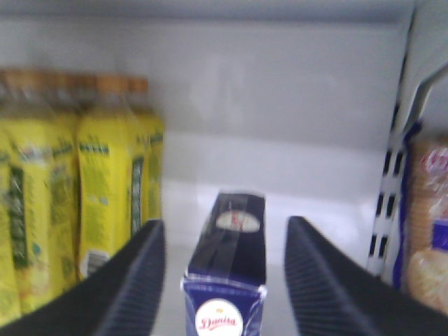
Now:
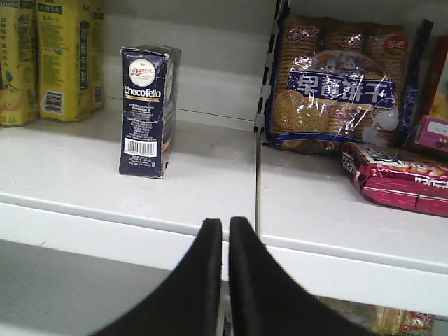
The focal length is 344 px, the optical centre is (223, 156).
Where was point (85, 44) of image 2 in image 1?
[138, 184]
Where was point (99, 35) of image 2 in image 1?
[157, 163]
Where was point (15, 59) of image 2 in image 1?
[45, 226]
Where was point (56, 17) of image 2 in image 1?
[102, 161]
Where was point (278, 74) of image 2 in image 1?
[411, 221]
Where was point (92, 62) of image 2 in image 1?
[147, 200]
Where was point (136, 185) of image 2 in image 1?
out of view
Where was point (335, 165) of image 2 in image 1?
out of view
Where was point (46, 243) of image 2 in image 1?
out of view
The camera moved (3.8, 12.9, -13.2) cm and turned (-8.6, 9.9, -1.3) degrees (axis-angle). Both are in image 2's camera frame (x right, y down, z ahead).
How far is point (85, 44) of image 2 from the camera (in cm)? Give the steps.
Same point in image 1: (138, 184)
Lens distortion: small
With the camera's turn undone = (138, 184) rotated by (8.6, -9.9, 1.3) degrees = (71, 130)
Disparity in y = 130 - 44 = 86 px
Pixels from centre = 130 - 156 = -26 px
Depth = (focal length · move down - pixels from centre · move ahead) / disparity = (344 · 12.9 - (-26) · (-13.2)) / 86 = (4437.6 - 343.2) / 86 = 4094.4 / 86 = 47.6 cm
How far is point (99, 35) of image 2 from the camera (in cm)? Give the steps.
Same point in image 1: (157, 163)
Lens distortion: small
With the camera's turn undone = (157, 163) rotated by (8.6, -9.9, 1.3) degrees = (92, 108)
Disparity in y = 108 - 35 = 73 px
Pixels from centre = 108 - 156 = -48 px
Depth = (focal length · move down - pixels from centre · move ahead) / disparity = (344 · 12.9 - (-48) · (-13.2)) / 73 = (4437.6 - 633.6) / 73 = 3804 / 73 = 52.1 cm
